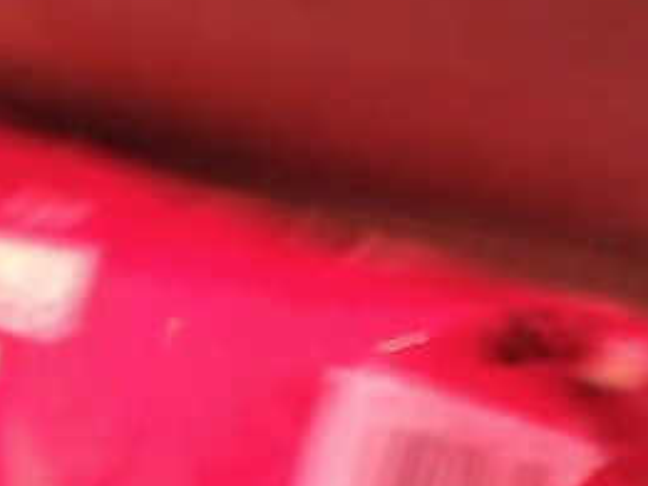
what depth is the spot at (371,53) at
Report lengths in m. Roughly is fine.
0.12 meters
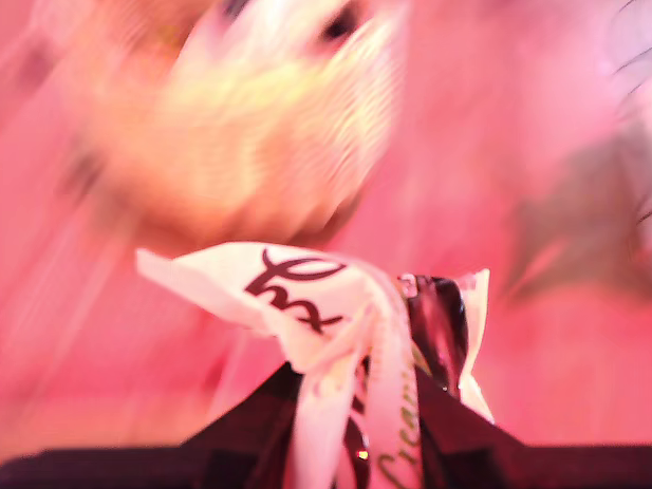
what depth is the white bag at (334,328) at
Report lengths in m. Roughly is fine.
0.11 meters
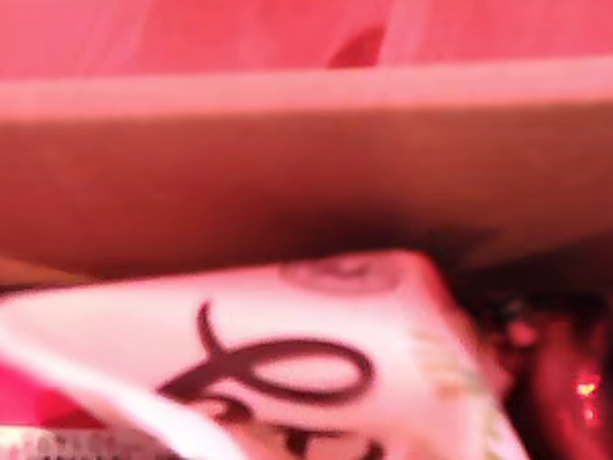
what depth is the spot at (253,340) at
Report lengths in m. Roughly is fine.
0.10 meters
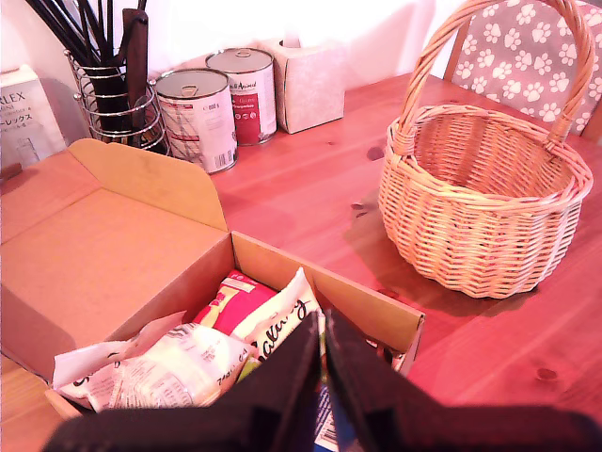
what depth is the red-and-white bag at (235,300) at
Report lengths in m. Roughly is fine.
0.38 meters
